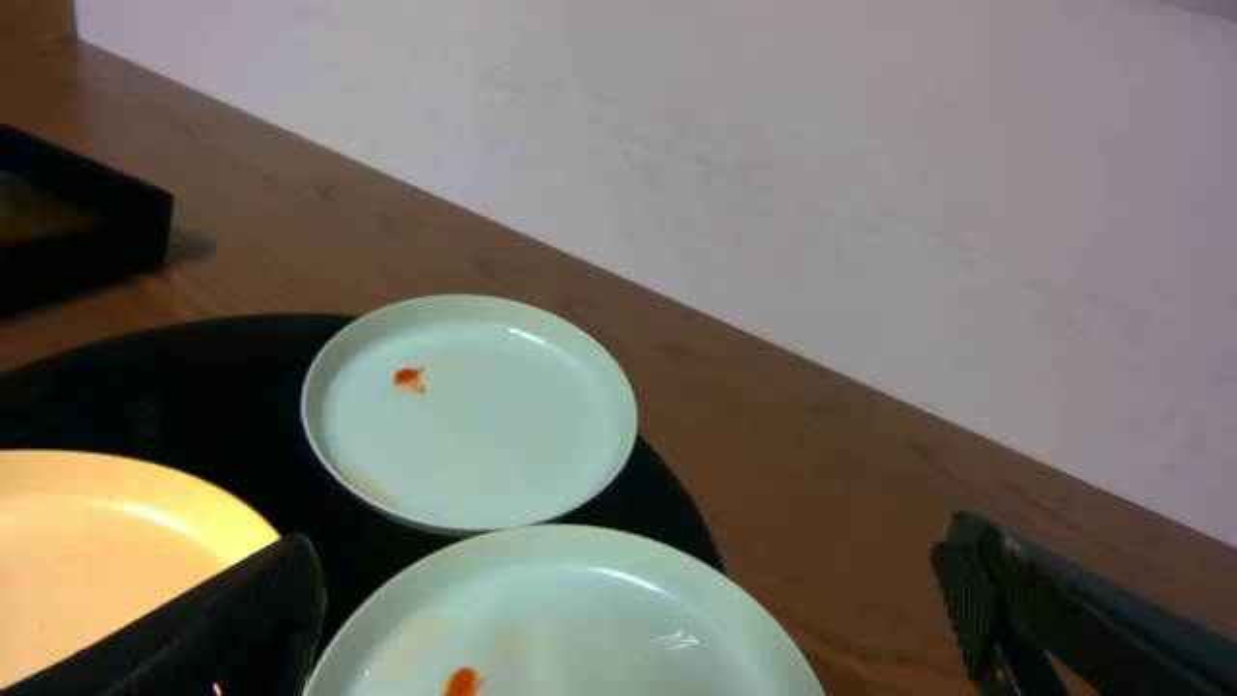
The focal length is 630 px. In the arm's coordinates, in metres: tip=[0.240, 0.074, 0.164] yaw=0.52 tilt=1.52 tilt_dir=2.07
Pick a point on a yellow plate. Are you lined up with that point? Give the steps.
Yellow plate: at (122, 530)
Where the gripper would land if it went straight down: below the image
Gap right in the image ~ -0.159 m
Gap up in the image ~ 0.116 m
Image right, in the arm's axes = (cos(yaw), sin(yaw)) = (cos(0.52), sin(0.52)) = (0.868, 0.497)
Image up, in the arm's axes = (-sin(yaw), cos(yaw)) = (-0.497, 0.868)
Move = gap right * image right + gap up * image up = -0.159 * (0.868, 0.497) + 0.116 * (-0.497, 0.868) = (-0.196, 0.022) m
Target = tip + move = (0.240, 0.074) + (-0.196, 0.022) = (0.044, 0.096) m
Length of the move = sqrt((-0.196)**2 + 0.022**2) = 0.197 m
Lined up (within 0.02 m)? 0.197 >= 0.02, so no
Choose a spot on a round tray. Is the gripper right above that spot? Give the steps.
Round tray: at (178, 395)
Where the gripper would land if it went straight down: below the image
Gap right in the image ~ -0.195 m
Gap up in the image ~ 0.212 m
Image right, in the arm's axes = (cos(yaw), sin(yaw)) = (cos(0.52), sin(0.52)) = (0.868, 0.497)
Image up, in the arm's axes = (-sin(yaw), cos(yaw)) = (-0.497, 0.868)
Move = gap right * image right + gap up * image up = -0.195 * (0.868, 0.497) + 0.212 * (-0.497, 0.868) = (-0.275, 0.087) m
Target = tip + move = (0.240, 0.074) + (-0.275, 0.087) = (-0.035, 0.161) m
Length of the move = sqrt((-0.275)**2 + 0.087**2) = 0.288 m
Lined up (within 0.02 m)? 0.288 >= 0.02, so no
